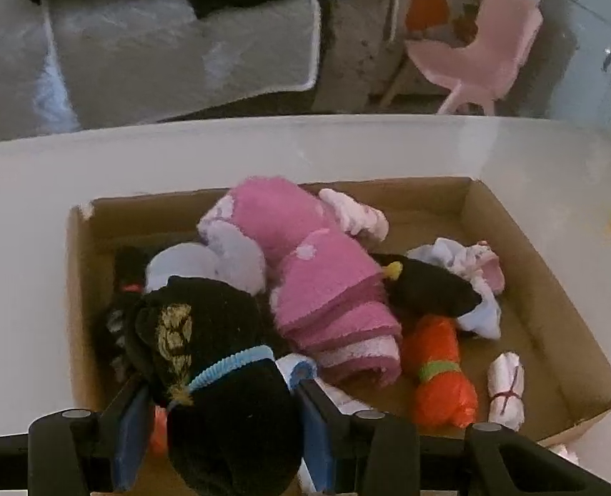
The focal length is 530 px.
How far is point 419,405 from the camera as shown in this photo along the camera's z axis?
304 millimetres

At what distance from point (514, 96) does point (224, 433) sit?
5.298 feet

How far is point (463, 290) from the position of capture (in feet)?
1.05

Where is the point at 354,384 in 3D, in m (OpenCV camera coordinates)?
(0.030, 0.079, 0.305)

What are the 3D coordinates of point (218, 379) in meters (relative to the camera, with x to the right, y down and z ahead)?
(-0.021, 0.033, 0.129)

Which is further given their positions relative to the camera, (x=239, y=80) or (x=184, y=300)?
(x=239, y=80)

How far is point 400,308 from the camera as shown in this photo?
33.2 cm

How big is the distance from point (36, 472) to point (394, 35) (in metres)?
1.40

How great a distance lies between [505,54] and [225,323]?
1.41m

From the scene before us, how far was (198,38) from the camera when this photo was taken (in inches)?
40.58

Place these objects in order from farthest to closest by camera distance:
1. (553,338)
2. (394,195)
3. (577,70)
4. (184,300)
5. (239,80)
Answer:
(577,70) > (239,80) > (394,195) > (553,338) > (184,300)

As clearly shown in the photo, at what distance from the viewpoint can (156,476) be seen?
0.857 feet

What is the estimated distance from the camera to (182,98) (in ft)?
3.65

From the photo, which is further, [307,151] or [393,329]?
[307,151]

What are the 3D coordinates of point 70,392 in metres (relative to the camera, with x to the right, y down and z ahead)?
(-0.140, 0.087, 0.292)

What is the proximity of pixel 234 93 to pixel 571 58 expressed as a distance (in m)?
0.91

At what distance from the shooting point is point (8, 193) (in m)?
0.41

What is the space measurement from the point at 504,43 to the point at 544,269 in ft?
3.80

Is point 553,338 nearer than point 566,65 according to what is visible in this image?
Yes

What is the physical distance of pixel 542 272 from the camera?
376 millimetres

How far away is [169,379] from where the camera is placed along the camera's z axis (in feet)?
0.43

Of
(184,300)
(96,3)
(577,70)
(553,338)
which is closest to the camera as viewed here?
(184,300)

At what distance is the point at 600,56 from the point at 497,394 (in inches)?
48.29
